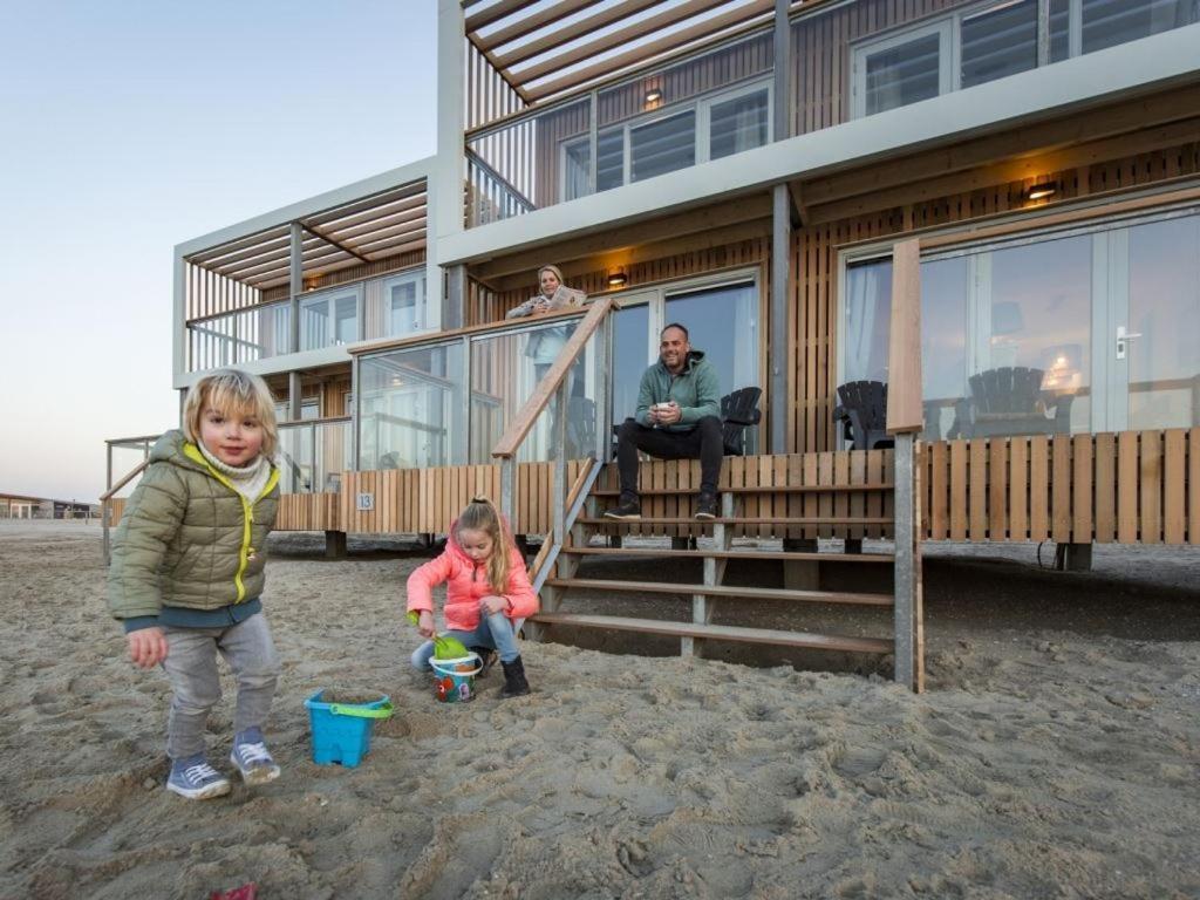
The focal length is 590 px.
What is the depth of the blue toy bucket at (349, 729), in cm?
186.8
